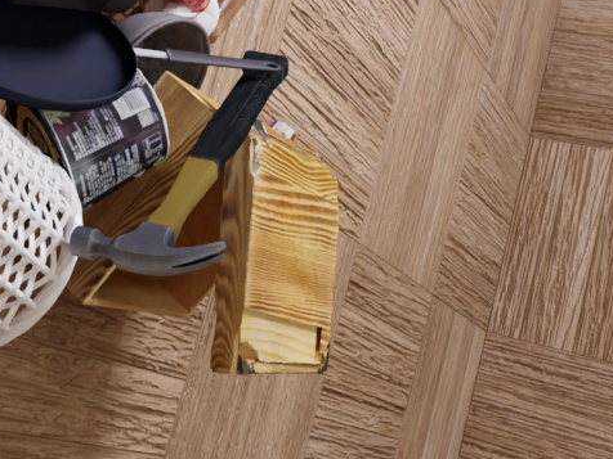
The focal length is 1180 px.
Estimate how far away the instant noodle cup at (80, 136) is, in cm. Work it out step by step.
Edge pixels: (42, 152), (151, 84)
Real size ≈ 11.8 cm
Size in the image = sqrt((151 - 42)^2 + (152 - 84)^2) = 128 px
Depth = focal length * real size / size in the image = 1180 * 11.8 / 128 = 108.8 cm
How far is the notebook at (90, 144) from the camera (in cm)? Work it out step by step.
Edge pixels: (44, 149), (149, 86)
Real size ≈ 13.2 cm
Size in the image = sqrt((149 - 44)^2 + (149 - 86)^2) = 122 px
Depth = focal length * real size / size in the image = 1180 * 13.2 / 122 = 127.7 cm
